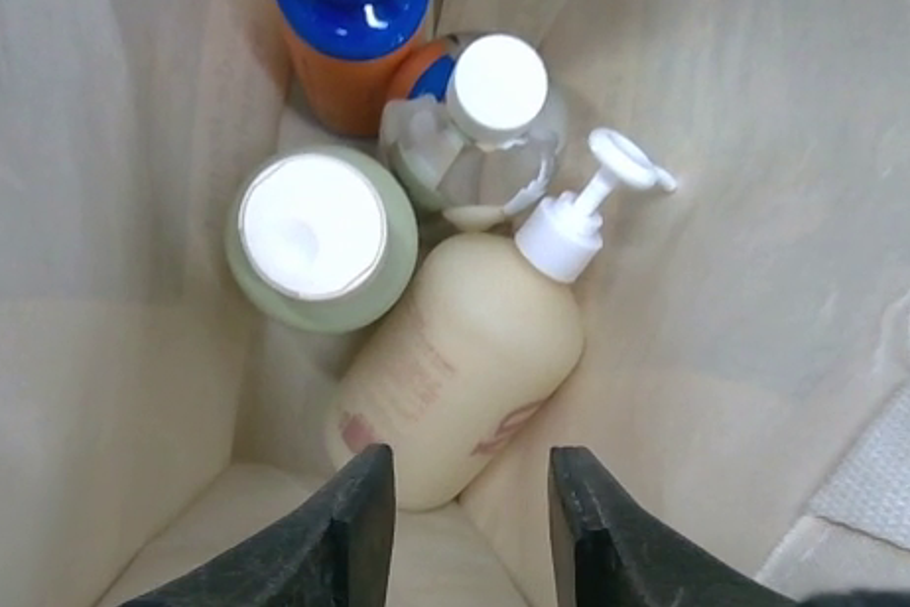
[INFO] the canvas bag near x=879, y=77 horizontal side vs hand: Right
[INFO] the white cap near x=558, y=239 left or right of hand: Right
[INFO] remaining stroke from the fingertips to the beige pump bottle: 119 mm
